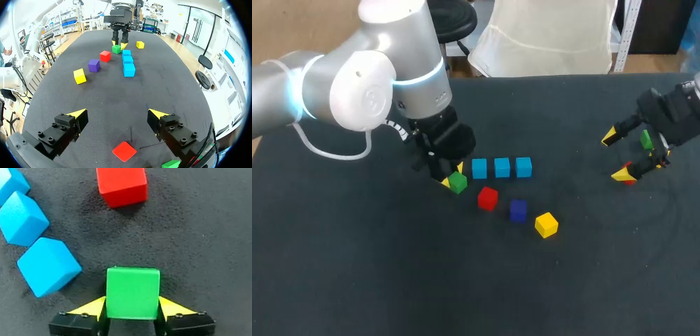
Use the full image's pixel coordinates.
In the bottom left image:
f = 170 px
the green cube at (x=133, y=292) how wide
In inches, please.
1.2
